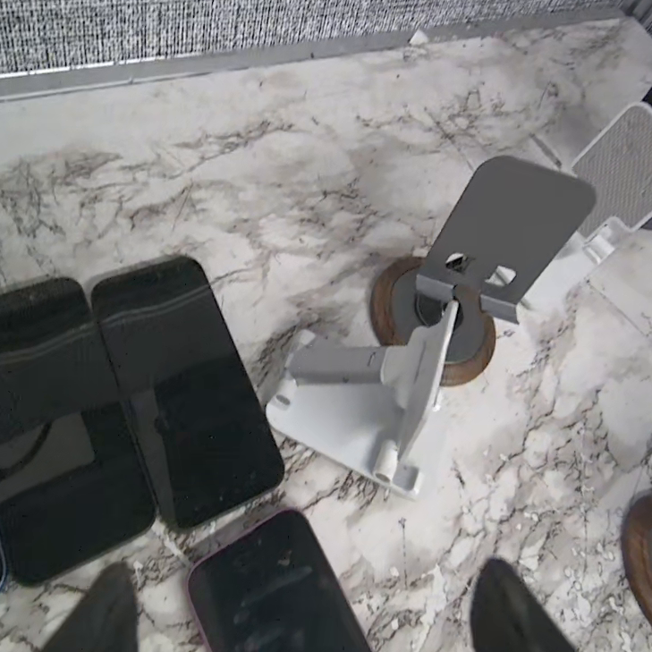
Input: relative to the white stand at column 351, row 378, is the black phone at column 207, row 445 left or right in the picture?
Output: left
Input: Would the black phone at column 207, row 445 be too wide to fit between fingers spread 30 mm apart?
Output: Yep.
